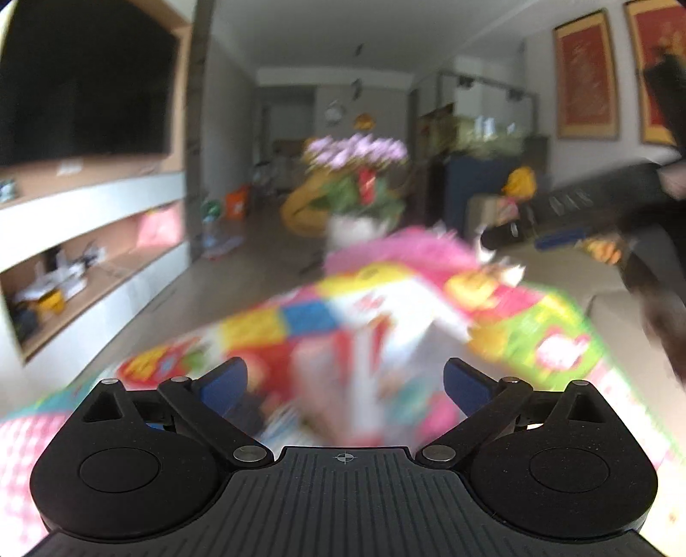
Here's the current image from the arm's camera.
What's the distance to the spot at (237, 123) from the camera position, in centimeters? About 393cm.
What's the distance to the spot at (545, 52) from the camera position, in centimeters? About 184cm.
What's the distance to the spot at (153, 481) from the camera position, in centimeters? About 5cm.
